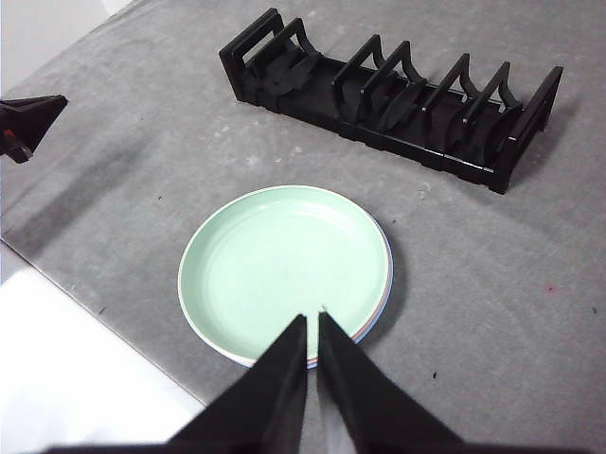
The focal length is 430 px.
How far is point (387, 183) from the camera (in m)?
0.494
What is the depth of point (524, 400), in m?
0.339
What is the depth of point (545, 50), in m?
0.575
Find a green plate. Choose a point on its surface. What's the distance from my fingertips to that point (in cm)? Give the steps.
Where the fingertips would meet: pixel (314, 328), depth ≈ 12.3 cm
Green plate: pixel (285, 266), depth ≈ 44.5 cm
Forward = object depth - fingertip depth = 44.5 - 12.3 = 32.2 cm
Right of the fingertips ≈ -2.7 cm
Down from the fingertips ≈ 1.3 cm
Total distance = √(forward² + right² + down²) = √(32.2² + (-2.7)² + 1.3²) = 32.3 cm
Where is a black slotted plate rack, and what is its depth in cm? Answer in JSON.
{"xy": [398, 95], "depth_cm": 54.9}
